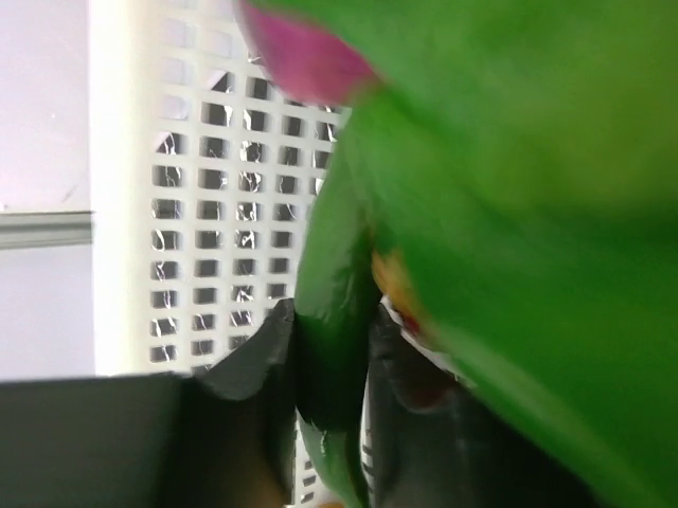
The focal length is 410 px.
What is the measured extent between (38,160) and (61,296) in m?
0.169

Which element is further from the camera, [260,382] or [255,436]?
[260,382]

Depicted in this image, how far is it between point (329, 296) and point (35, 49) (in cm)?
22.6

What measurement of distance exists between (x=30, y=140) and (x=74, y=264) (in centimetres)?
18.9

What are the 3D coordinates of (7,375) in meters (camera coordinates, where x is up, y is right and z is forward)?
(-0.114, -0.323, 0.396)

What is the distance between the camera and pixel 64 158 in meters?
0.339

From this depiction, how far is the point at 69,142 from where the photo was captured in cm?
31.7

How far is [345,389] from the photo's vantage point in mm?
119

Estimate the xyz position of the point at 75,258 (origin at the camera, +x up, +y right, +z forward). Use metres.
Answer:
(-0.001, -0.295, 0.455)

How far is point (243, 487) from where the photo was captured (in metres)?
0.060

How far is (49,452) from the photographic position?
0.101ft

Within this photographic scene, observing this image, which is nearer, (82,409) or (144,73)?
(82,409)

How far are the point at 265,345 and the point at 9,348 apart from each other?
0.436 m

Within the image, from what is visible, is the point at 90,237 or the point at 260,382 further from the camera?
the point at 90,237

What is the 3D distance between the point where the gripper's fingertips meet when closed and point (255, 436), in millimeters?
96

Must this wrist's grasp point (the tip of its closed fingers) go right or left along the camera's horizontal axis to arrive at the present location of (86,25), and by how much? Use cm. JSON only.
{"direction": "left", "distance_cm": 13.0}

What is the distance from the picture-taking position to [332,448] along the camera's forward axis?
4.77 inches

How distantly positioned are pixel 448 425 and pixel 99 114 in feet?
1.095

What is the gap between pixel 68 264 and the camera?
449mm

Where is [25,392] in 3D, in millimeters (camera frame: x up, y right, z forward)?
(-11, -26, 34)

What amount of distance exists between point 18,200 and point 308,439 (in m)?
0.420

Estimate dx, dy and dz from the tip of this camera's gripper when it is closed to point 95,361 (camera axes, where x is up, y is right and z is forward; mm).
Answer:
(-94, -264, 296)

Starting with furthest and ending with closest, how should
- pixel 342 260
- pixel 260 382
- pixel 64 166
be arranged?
1. pixel 64 166
2. pixel 342 260
3. pixel 260 382

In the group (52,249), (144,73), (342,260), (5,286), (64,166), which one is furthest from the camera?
(52,249)

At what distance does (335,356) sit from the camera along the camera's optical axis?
11.8 cm

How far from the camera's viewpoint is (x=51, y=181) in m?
0.376

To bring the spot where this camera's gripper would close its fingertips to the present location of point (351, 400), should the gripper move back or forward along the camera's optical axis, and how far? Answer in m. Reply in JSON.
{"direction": "back", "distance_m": 0.030}
